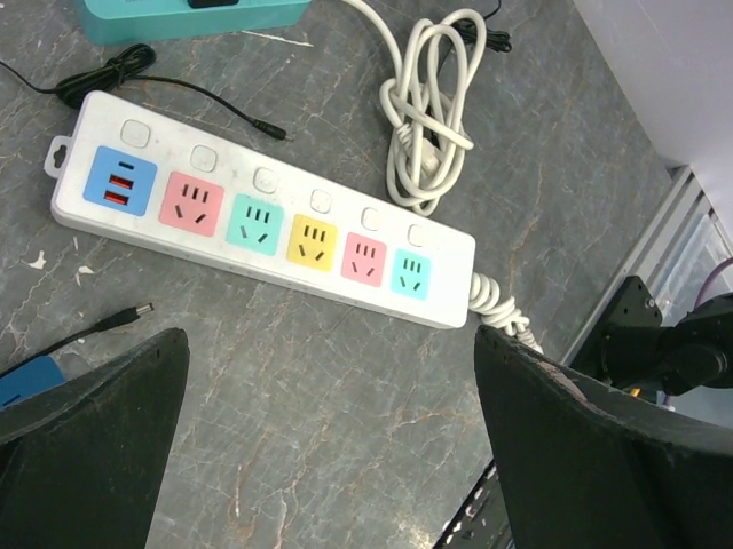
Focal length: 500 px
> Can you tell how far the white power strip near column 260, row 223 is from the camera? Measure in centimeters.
32 centimeters.
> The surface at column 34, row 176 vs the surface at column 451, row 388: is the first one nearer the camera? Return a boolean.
True
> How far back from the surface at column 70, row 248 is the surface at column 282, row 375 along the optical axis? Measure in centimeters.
6 centimeters.
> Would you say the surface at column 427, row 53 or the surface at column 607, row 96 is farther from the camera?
The surface at column 607, row 96.
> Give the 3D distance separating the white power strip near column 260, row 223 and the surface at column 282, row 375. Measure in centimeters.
11 centimeters.
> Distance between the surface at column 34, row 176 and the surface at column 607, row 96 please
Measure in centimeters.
59 centimeters.
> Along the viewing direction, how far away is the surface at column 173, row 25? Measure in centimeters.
31 centimeters.
